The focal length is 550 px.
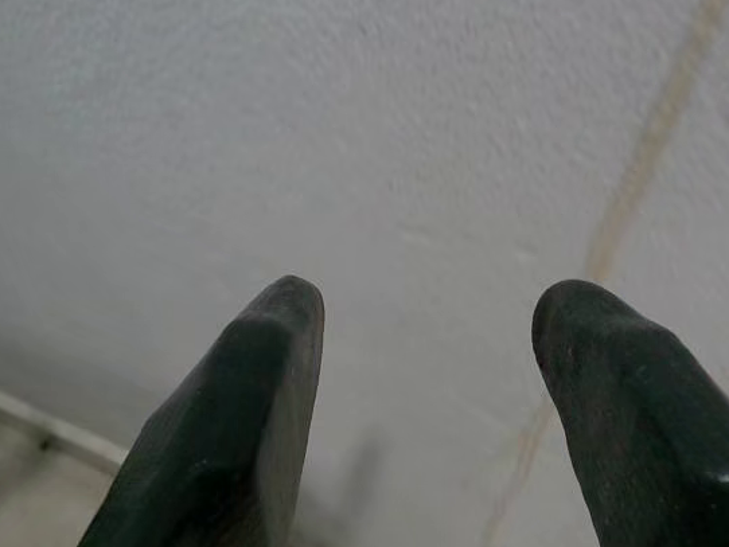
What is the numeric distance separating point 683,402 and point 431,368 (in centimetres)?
20.2

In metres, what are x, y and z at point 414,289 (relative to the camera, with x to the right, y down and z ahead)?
(0.022, 0.007, 0.227)

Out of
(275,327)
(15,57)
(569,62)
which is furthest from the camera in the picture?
(15,57)

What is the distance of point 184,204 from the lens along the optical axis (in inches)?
9.81

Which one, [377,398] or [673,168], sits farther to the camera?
[377,398]

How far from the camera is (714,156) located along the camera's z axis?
0.469ft

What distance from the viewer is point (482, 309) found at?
21.9cm

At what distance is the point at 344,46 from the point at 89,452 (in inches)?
29.10

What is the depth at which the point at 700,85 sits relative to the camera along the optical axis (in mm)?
133

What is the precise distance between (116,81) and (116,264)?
130 mm

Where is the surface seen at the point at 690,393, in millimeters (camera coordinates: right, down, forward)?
(39, 14, 62)

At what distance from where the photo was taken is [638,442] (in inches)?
2.48

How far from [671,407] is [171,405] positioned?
0.059 m

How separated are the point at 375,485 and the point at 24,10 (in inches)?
13.58

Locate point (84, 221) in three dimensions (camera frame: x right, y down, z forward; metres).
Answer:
(-0.149, -0.028, 0.294)

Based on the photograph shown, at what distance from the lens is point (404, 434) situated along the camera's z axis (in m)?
0.319

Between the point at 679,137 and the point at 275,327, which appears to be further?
the point at 679,137

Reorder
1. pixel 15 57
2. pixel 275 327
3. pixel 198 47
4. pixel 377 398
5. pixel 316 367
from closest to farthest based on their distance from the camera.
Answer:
pixel 275 327, pixel 316 367, pixel 198 47, pixel 15 57, pixel 377 398

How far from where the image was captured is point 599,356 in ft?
0.244

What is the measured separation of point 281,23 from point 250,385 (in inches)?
5.40

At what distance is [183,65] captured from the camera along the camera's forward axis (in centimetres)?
19.4

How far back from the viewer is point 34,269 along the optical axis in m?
0.365
